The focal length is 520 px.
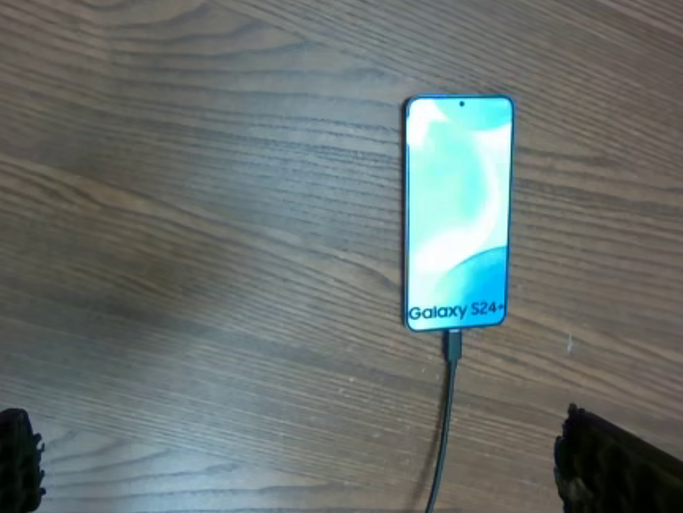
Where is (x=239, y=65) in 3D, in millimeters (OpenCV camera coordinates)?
(-63, -117, 311)

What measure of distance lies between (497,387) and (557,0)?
27.2cm

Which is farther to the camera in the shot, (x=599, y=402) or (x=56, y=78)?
(x=599, y=402)

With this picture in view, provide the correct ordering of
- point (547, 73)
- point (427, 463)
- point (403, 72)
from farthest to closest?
1. point (427, 463)
2. point (547, 73)
3. point (403, 72)

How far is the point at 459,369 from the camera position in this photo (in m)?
0.386

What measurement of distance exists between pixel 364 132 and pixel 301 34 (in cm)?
7.3

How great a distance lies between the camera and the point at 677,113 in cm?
39.9

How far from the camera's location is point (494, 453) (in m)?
0.407

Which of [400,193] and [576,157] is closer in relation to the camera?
[400,193]

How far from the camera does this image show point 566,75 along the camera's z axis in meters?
0.371

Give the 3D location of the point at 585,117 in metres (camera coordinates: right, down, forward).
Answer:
(0.170, -0.097, 0.380)

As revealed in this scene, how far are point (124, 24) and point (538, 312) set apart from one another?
34.2 centimetres

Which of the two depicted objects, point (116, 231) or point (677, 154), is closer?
point (116, 231)

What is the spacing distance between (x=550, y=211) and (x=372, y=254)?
0.443ft

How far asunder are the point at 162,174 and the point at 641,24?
1.128 feet

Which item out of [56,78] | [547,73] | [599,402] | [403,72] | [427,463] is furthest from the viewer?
[599,402]

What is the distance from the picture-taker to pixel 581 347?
411 mm

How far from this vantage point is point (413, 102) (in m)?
0.336

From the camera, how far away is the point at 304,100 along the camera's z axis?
0.325m

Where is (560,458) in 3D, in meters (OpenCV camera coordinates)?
(0.039, 0.036, 0.096)

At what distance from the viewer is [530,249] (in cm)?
38.5

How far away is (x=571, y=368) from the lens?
1.350ft

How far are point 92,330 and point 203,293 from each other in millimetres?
74
